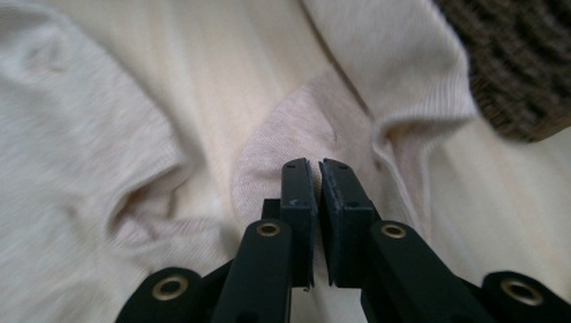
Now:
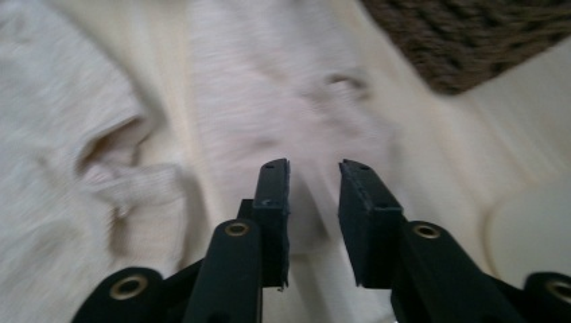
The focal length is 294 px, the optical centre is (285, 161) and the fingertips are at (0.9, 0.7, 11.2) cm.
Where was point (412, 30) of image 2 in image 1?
[485, 70]
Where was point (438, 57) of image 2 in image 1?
[515, 102]
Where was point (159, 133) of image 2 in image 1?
[197, 178]
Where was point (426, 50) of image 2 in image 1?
[500, 92]
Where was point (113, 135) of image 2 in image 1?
[150, 184]
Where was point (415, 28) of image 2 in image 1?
[489, 69]
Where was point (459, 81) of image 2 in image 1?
[539, 130]
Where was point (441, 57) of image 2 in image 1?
[519, 102]
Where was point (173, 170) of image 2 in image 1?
[214, 228]
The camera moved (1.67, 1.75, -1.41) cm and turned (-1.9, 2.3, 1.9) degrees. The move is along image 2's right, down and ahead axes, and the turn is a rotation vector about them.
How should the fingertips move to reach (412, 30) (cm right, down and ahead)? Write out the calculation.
Match in image 1: (485, 70)
Lens distortion: small
Corrected for the turn = (485, 70) rotated by (1.9, -2.3, -1.9) degrees = (467, 55)
Disparity in x = 467 − 412 = 55 px
Pixels from centre = 467 − 285 = 182 px
Depth = (focal length × move right − pixels from centre × move ahead) / disparity = (294 × 1.67 − 182 × (-1.41)) / 55 = (490.98 − (-256.62)) / 55 = 747.6 / 55 = 13.6 cm
Right of the camera = (x − centre x) × depth / focal length = (412 − 285) × 13.6 / 294 = 5.9 cm
Down from the camera = (y − centre y) × depth / focal length = (30 − 161) × 13.6 / 294 = -6.1 cm
From the fingertips = (right, down, depth) − fingertips = (5.9, -6.1, 13.6) − (0.9, 0.7, 11.2) = (5.0, -6.8, 2.4) cm
Is that point where the fingertips would close? no
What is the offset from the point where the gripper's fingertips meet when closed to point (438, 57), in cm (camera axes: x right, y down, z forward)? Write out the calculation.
Match in image 1: (515, 102)
Lens distortion: small
Corrected for the turn = (515, 102) rotated by (1.9, -2.3, -1.9) degrees = (496, 86)
Disparity in x = 496 − 438 = 58 px
Pixels from centre = 496 − 285 = 211 px
Depth = (focal length × move right − pixels from centre × move ahead) / disparity = (294 × 1.67 − 211 × (-1.41)) / 58 = (490.98 − (-297.51)) / 58 = 788.49 / 58 = 13.6 cm
Right of the camera = (x − centre x) × depth / focal length = (438 − 285) × 13.6 / 294 = 7.1 cm
Down from the camera = (y − centre y) × depth / focal length = (57 − 161) × 13.6 / 294 = -4.8 cm
From the fingertips = (right, down, depth) − fingertips = (7.1, -4.8, 13.6) − (0.9, 0.7, 11.2) = (6.2, -5.5, 2.4) cm
Is that point where the fingertips would close? no
